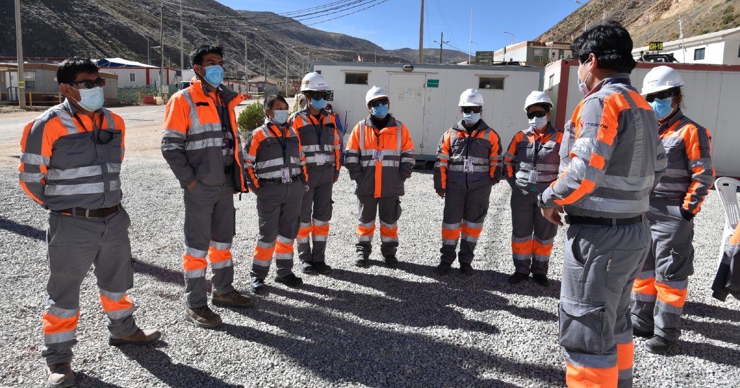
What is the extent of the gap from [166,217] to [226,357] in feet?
14.3

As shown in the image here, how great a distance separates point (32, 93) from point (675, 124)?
3795cm

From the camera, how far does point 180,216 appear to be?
7.08 m

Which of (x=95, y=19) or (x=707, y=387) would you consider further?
(x=95, y=19)

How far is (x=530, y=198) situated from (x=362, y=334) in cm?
227

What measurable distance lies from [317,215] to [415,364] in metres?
2.41

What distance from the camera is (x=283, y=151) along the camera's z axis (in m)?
4.52

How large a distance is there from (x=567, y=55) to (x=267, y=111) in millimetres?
27109

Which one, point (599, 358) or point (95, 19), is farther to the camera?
point (95, 19)

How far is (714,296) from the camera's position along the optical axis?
3568 millimetres

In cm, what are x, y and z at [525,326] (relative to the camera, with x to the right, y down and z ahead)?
(125, 107, 381)

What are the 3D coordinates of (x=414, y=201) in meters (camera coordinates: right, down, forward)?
(0.82, 0.14, 8.80)

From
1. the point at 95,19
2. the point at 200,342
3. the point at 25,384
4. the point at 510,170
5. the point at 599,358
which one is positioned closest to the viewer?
the point at 599,358

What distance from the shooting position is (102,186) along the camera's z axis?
310cm

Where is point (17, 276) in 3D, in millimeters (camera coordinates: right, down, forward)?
(-3388, 791, 4531)

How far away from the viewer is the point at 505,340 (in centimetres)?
357

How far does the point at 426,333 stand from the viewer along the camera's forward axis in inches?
144

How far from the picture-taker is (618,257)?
235cm

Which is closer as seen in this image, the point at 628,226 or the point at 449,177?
the point at 628,226

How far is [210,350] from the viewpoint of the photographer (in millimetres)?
3346

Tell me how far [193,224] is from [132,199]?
199 inches

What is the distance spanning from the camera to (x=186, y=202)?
3.73 m

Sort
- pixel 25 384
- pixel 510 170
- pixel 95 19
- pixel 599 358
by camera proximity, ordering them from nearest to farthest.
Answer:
pixel 599 358
pixel 25 384
pixel 510 170
pixel 95 19
